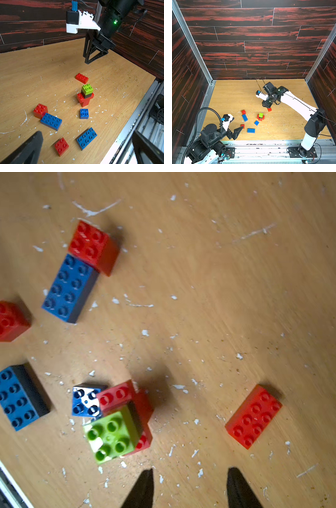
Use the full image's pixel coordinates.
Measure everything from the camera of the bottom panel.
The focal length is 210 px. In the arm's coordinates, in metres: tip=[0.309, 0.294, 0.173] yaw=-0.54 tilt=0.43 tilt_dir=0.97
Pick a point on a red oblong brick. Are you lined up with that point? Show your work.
Red oblong brick: pixel (253, 416)
Spot straight below the gripper: (182, 400)
Gap right in the picture ≈ 0.081 m
Gap up in the picture ≈ -0.012 m
Picture right, in the arm's axes = (cos(yaw), sin(yaw)) = (cos(-0.54), sin(-0.54)) = (0.858, -0.514)
Picture up, in the arm's axes = (-sin(yaw), cos(yaw)) = (0.514, 0.858)
Move = gap right × picture right + gap up × picture up = 0.081 × (0.858, -0.514) + (-0.012) × (0.514, 0.858) = (0.063, -0.052) m
Goal = tip + move = (0.309, 0.294) + (0.063, -0.052) = (0.372, 0.242) m
Length of the move = √(0.063² + (-0.052)²) = 0.082 m
Lined up (within 0.02 m)? 0.082 ≥ 0.02, so no
